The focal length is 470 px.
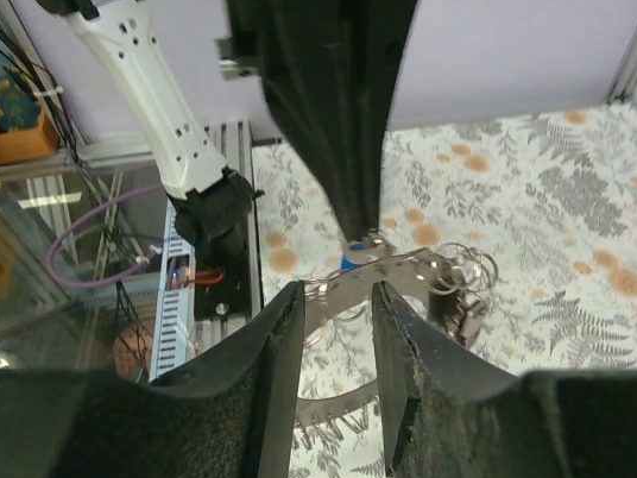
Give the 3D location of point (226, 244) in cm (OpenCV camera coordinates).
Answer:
(-11.5, 0.7, 59.1)

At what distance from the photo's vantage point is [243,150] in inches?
31.17

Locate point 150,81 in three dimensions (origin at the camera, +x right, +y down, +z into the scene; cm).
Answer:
(-15.8, -14.8, 44.1)

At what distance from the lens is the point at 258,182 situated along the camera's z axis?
2.429 feet

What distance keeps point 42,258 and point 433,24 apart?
69.1cm

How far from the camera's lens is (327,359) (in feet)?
1.764

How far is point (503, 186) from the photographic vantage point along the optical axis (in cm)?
70.5

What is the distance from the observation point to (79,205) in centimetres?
72.7

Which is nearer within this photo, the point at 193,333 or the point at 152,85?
the point at 152,85

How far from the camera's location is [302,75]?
15.9cm

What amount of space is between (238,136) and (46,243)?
339 millimetres

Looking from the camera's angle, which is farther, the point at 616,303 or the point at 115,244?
the point at 115,244

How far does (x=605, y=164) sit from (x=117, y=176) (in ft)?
2.621

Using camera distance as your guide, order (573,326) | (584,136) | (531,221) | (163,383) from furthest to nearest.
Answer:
(584,136) → (531,221) → (573,326) → (163,383)

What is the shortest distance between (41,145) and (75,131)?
5.7 centimetres

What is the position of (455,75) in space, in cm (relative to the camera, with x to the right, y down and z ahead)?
(24.8, -29.5, 82.1)

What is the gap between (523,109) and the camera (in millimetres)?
842

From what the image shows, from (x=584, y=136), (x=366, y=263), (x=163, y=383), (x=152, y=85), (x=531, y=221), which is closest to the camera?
(x=163, y=383)

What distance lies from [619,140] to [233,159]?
2.154ft

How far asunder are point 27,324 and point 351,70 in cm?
59.0

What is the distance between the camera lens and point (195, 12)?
0.692 m

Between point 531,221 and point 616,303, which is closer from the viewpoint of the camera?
point 616,303

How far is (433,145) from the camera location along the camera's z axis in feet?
2.546
